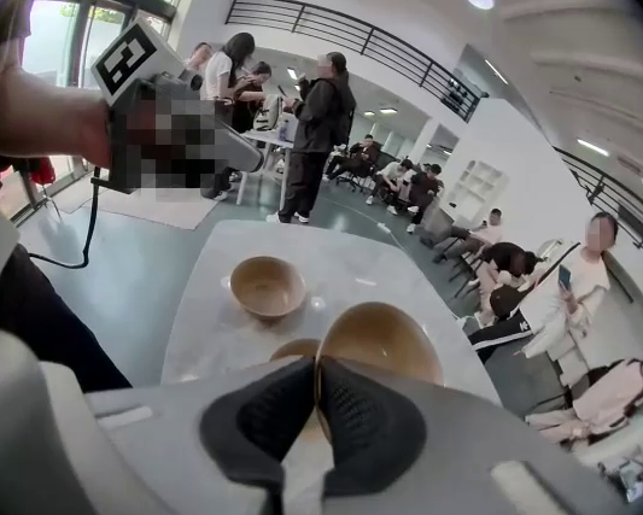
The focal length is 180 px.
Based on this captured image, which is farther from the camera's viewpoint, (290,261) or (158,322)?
(158,322)

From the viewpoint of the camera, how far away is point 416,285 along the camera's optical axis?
0.526m

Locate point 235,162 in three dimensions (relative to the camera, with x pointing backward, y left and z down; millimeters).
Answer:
(-149, 79, -89)

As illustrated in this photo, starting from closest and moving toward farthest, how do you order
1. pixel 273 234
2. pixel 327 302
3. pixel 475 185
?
pixel 327 302 < pixel 273 234 < pixel 475 185

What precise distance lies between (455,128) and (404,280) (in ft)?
18.177

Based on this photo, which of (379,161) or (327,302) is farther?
(379,161)

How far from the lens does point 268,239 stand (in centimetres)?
43.1

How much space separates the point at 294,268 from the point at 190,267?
3.918 feet

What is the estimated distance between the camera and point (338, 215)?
2685mm

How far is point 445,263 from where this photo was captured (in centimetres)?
289.8

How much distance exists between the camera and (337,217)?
2.609m

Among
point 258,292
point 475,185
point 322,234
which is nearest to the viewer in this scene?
point 258,292

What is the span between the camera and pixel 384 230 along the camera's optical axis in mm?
2870

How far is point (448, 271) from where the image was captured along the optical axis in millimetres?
2689

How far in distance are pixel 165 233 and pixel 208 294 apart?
1.481m

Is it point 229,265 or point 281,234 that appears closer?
point 229,265

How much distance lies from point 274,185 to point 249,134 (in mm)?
1115

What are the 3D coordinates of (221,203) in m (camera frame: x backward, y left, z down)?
(-1.803, 1.091, -0.604)

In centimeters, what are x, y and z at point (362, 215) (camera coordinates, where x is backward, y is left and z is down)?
(-304.9, -70.3, -72.7)

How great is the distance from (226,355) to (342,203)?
3.159 metres

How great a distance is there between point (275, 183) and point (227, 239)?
2.587 m

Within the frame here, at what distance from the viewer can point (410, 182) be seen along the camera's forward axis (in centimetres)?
343.4

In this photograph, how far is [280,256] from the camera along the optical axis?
40.2 cm
